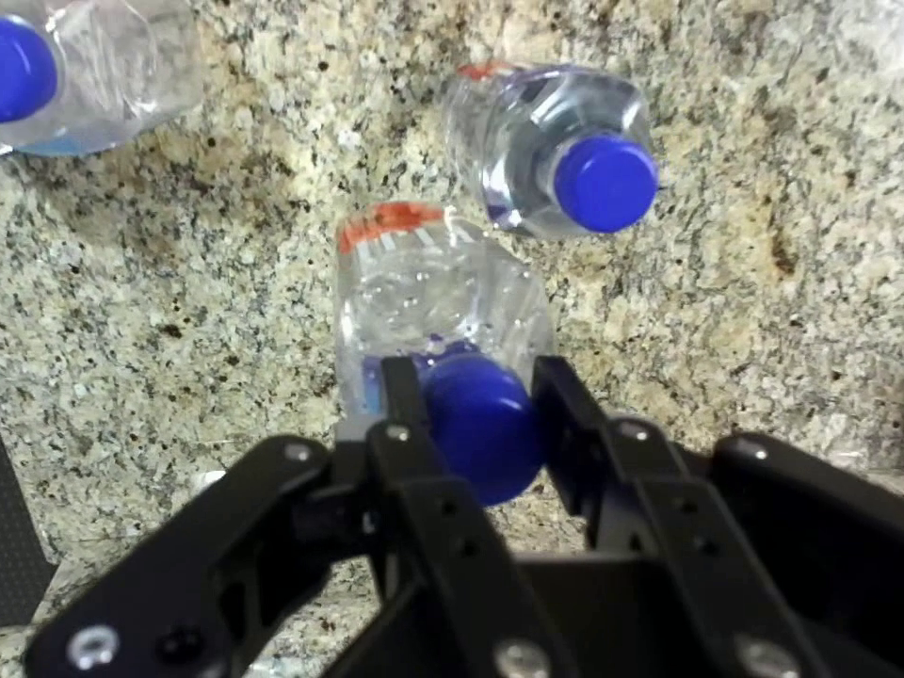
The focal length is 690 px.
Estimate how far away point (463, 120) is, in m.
0.313
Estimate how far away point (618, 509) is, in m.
0.115
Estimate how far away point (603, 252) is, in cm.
42.0
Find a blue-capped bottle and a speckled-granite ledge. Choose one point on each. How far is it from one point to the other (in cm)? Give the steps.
Blue-capped bottle: at (545, 123), depth ≈ 24.5 cm
Speckled-granite ledge: at (754, 316), depth ≈ 43.9 cm
Difference across the image ≈ 19.6 cm
Depth difference = 43.9 - 24.5 = 19.4 cm
Total distance = √(difference across the image² + depth difference²) = √(19.6² + 19.4²) = 27.6 cm
